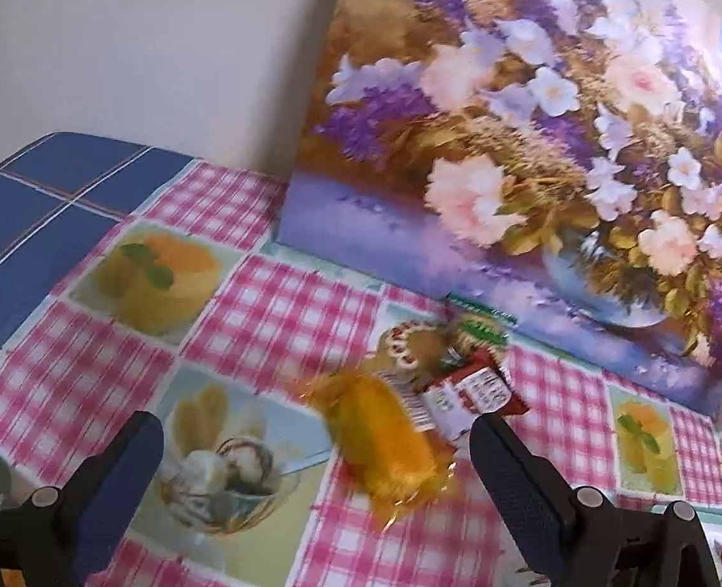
**Question:** Camera distance of the white label at (471, 398) in millimeters?
**Answer:** 254

**Question:** Between the spot at pixel (609, 80) and the white label at (471, 398), what's the distance in millimeters?
**Answer:** 282

**Question:** Depth to the spot at pixel (542, 360), please. [millimeters]
**Answer:** 334

**Question:** Which sits further from the lens, the spot at pixel (246, 465) or the spot at pixel (550, 255)?
**Answer:** spot at pixel (550, 255)

**Question:** Find out if the spot at pixel (458, 334) is farther than 600 mm from the camera
(Y/N)
**Answer:** N

